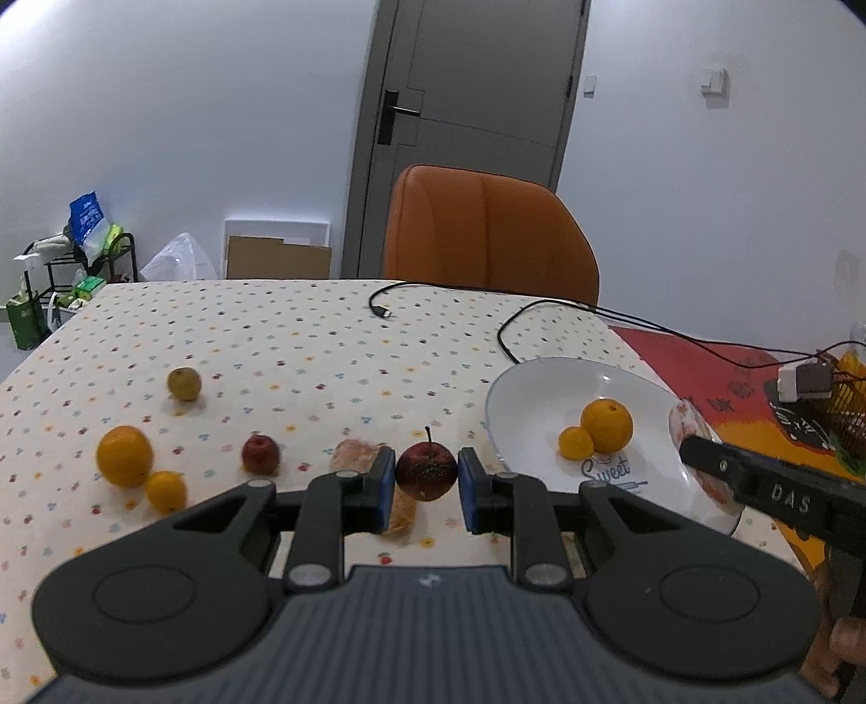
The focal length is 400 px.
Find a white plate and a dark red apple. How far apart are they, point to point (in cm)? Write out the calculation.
White plate: at (535, 390), depth ≈ 31.3 cm
Dark red apple: at (425, 470), depth ≈ 13.5 cm
Offset in the image plane ≈ 8.7 cm
Depth offset = 31.3 - 13.5 = 17.8 cm
Total distance = sqrt(offset in the image plane^2 + depth offset^2) = sqrt(8.7^2 + 17.8^2) = 19.8 cm
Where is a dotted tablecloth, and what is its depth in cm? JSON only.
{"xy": [303, 346], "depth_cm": 36.2}
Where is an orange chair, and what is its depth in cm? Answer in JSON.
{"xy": [487, 232], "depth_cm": 70.8}
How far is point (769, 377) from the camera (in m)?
0.512
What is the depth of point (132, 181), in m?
1.279
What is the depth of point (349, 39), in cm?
118.9
